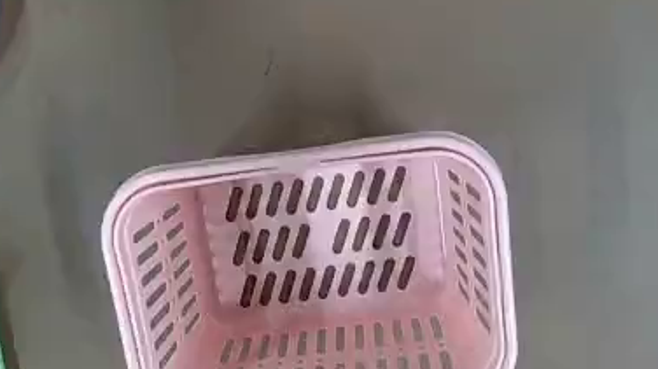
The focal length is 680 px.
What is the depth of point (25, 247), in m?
0.625
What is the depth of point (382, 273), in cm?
62.0
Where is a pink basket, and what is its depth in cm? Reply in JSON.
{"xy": [317, 287], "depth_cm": 62.5}
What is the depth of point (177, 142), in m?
0.598
